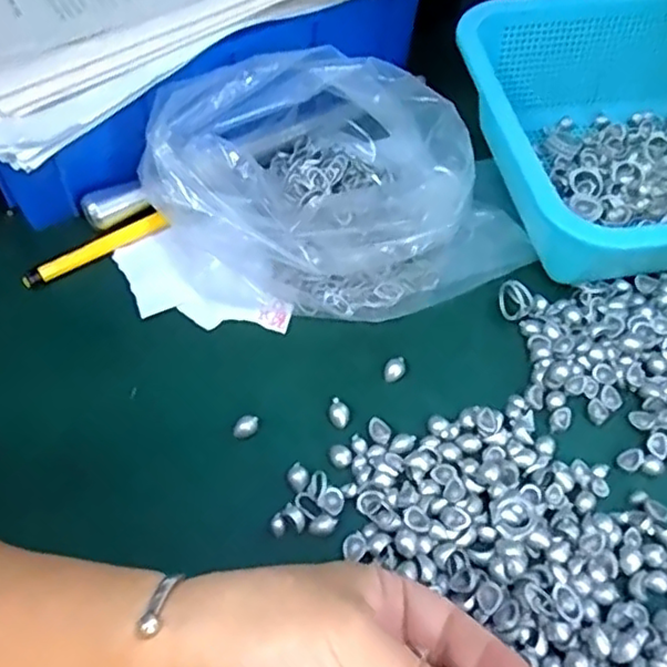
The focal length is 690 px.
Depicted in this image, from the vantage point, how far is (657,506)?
1.038 feet

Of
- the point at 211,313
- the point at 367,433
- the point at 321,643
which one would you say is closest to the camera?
the point at 321,643

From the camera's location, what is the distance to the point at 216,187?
0.360 m

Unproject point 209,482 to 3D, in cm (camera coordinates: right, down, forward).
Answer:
(-5.8, 7.0, 32.6)

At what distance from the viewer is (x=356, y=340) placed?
0.365 metres

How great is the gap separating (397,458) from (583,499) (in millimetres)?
88

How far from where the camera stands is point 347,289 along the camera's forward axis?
1.231 feet

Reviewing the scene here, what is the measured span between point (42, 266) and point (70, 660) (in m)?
0.222

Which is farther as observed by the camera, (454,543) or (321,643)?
(454,543)

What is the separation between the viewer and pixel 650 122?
454 millimetres

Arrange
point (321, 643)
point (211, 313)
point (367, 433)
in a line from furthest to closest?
point (211, 313) → point (367, 433) → point (321, 643)

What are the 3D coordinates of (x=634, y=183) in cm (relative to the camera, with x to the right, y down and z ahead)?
(18.4, -9.2, 42.4)

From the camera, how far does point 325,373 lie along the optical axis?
35.4 centimetres

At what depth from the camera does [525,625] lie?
28.4 centimetres

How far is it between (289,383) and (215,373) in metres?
0.039

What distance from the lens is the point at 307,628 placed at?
8.20 inches

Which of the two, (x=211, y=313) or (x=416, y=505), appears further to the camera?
(x=211, y=313)

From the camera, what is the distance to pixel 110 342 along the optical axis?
0.365 metres

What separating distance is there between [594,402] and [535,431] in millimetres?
35

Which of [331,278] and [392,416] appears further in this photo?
[331,278]

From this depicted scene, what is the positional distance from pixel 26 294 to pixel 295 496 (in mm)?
183

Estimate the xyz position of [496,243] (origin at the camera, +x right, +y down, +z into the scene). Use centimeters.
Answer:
(9.4, -5.2, 39.6)

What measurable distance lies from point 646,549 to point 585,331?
4.38 inches
